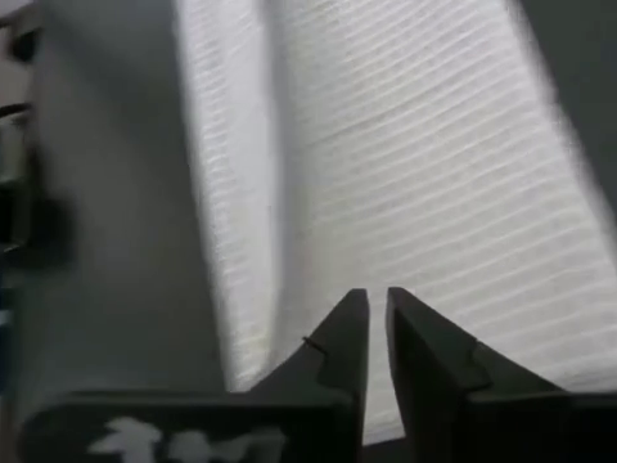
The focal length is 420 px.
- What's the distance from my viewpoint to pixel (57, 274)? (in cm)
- About 25.2 centimetres
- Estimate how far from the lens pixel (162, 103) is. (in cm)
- About 24.9 centimetres
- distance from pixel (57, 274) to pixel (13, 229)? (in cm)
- About 4.0 centimetres
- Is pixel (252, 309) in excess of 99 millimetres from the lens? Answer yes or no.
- Yes
